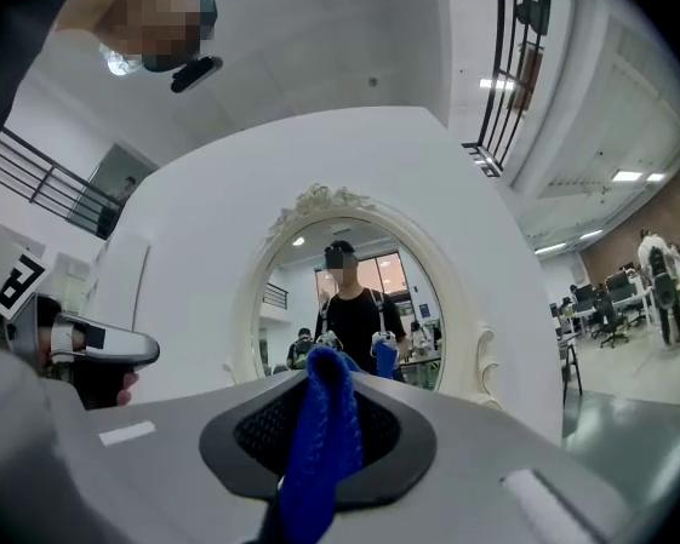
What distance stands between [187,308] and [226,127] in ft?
15.349

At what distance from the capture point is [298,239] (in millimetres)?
523

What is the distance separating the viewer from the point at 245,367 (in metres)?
0.386

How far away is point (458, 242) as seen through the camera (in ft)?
1.282

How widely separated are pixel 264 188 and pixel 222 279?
376mm

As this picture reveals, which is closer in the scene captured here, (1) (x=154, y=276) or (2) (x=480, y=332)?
(2) (x=480, y=332)

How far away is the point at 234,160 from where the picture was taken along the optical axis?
82.4 cm

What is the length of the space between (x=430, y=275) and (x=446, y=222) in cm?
15.5

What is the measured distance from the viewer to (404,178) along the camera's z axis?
494mm

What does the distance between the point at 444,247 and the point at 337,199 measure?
278mm

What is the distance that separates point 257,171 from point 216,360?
755mm

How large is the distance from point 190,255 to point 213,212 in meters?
0.213

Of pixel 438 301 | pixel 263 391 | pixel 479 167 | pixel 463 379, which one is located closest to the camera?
pixel 263 391

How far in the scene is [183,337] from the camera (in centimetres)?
50.2

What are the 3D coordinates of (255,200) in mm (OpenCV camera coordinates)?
(-315, -274, 625)

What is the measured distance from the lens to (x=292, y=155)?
674 millimetres

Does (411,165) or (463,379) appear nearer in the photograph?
(463,379)

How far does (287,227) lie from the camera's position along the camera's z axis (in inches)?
19.08

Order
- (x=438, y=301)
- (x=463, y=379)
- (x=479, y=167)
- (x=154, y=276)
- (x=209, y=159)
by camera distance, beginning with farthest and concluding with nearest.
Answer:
(x=209, y=159) → (x=154, y=276) → (x=479, y=167) → (x=438, y=301) → (x=463, y=379)

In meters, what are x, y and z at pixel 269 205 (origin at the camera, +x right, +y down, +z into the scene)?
(-0.240, -0.234, 0.590)

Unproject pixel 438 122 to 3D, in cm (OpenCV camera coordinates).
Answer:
(39.3, -57.8, 57.0)

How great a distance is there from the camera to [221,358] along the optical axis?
1.412ft

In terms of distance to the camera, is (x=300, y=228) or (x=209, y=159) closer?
(x=300, y=228)
